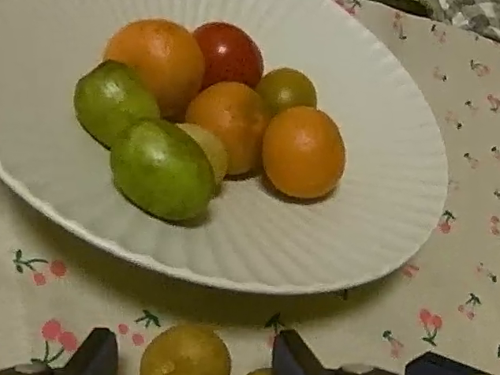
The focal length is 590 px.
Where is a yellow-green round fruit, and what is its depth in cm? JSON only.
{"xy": [184, 373], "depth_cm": 16.6}
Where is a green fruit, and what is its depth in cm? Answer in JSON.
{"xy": [109, 99], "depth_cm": 20.5}
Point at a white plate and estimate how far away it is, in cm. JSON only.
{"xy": [30, 24], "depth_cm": 22.7}
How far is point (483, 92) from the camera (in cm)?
37.4
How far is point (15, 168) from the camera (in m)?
0.17
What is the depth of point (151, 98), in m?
0.21
